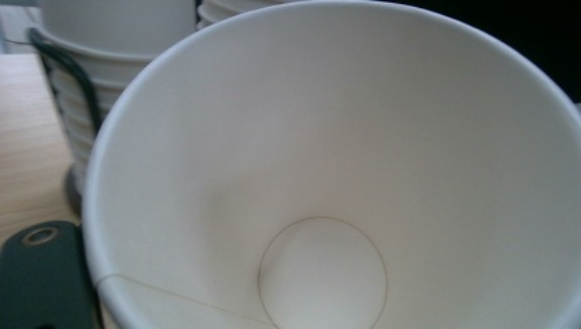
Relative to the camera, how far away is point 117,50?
0.507 ft

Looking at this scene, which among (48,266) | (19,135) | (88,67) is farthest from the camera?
(19,135)

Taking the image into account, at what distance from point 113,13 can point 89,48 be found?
2.3 centimetres

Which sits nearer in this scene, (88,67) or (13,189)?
(88,67)

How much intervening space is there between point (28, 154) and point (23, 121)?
0.053 metres

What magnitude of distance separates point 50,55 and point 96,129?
0.043 meters

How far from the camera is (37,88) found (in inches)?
13.13

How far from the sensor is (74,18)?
144mm

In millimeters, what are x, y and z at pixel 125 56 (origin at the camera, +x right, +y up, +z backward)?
(-87, 57, -156)

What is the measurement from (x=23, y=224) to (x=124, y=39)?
16.0 cm

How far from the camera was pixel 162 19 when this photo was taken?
6.31 inches

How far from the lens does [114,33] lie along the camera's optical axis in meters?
0.150

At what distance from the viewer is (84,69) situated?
0.157 metres

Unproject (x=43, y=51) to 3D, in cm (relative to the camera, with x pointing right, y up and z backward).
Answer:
(-12.9, 5.9, -15.5)

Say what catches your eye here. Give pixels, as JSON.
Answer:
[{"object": "cup", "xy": [328, 170]}]

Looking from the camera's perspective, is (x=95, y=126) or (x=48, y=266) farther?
(x=95, y=126)

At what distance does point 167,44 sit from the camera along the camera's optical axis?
0.550 ft

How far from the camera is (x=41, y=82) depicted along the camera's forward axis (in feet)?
1.125
